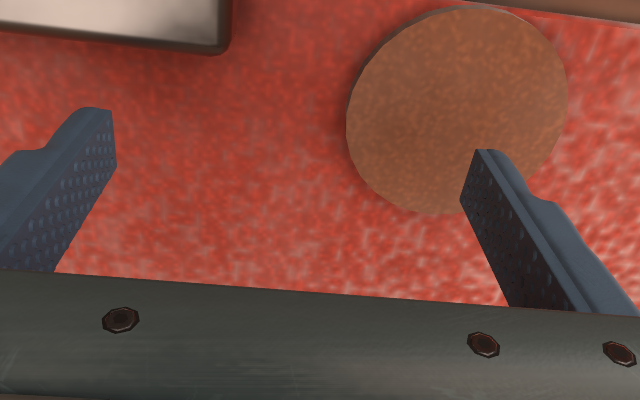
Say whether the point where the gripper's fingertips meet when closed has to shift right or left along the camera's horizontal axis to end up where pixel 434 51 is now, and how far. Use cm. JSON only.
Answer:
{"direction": "right", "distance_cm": 4.6}

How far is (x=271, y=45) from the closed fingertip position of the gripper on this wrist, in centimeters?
4.2

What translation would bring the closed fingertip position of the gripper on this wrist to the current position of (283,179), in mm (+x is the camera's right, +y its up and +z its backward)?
(-7, -5, -42)

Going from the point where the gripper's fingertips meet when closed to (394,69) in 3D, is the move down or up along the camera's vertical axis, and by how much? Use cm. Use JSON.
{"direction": "up", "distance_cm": 3.1}

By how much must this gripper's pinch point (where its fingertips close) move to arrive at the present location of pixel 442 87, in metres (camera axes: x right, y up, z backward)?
(0.050, 0.026, -0.016)

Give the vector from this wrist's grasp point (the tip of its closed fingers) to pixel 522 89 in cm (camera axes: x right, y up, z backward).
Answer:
(7.8, 2.5, -1.8)

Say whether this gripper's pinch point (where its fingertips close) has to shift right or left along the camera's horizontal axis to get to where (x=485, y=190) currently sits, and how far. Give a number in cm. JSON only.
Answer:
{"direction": "right", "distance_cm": 5.6}

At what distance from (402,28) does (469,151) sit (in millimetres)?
53

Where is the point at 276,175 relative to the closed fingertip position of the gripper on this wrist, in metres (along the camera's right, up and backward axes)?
(-0.010, -0.004, -0.041)

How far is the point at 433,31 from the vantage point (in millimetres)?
169

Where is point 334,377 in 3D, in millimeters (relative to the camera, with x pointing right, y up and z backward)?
(2, -23, -66)

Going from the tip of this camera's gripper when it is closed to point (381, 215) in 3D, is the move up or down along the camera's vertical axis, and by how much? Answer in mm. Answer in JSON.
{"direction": "down", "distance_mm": 20}

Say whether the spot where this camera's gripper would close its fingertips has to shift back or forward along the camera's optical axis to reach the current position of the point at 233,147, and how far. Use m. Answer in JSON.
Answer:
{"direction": "forward", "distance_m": 0.033}

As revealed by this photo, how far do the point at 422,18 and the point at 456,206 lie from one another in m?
0.076

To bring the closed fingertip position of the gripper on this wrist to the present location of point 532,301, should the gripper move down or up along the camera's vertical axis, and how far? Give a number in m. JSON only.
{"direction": "down", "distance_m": 0.037}

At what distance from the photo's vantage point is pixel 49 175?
119mm

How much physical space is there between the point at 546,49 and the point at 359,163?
0.244ft

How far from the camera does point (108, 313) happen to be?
70 millimetres

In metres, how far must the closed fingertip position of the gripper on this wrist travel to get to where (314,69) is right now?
0.037

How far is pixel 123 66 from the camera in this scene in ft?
0.585
